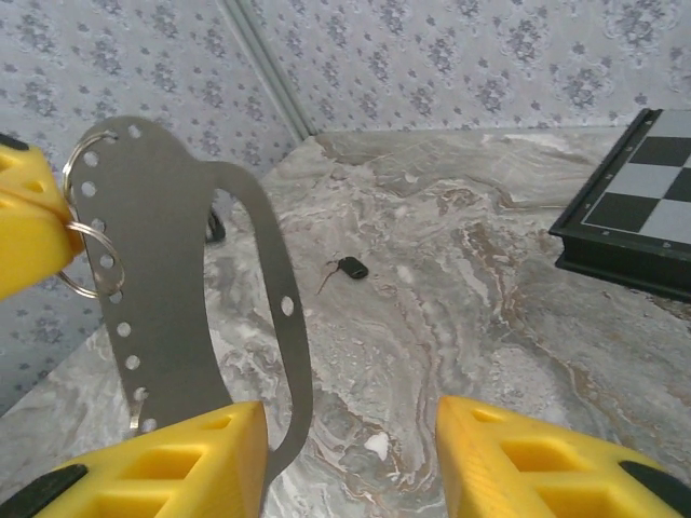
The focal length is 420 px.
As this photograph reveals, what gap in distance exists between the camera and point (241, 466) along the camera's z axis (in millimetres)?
75

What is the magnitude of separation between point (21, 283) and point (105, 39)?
0.692 metres

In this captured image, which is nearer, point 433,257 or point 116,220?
point 116,220

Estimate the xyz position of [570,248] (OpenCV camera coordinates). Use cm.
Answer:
(18.4, -0.9, 34.4)

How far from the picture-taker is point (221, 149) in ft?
2.605

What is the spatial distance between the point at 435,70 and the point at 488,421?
0.605 metres

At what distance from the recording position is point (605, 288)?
1.087 ft

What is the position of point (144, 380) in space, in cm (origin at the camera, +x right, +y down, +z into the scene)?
(-6.2, 3.7, 12.7)

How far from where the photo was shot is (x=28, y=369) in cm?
64.6

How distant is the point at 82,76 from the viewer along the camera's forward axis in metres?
0.626

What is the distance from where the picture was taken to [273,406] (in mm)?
393

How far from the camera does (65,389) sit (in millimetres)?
573

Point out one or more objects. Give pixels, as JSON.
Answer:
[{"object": "keyring", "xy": [80, 229]}]

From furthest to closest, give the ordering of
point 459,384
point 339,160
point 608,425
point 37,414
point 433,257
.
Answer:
1. point 339,160
2. point 37,414
3. point 433,257
4. point 459,384
5. point 608,425

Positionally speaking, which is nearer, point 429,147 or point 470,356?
point 470,356

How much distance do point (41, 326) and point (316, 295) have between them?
0.474 m

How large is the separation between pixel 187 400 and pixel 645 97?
0.536 meters

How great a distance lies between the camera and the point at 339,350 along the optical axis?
1.336 feet
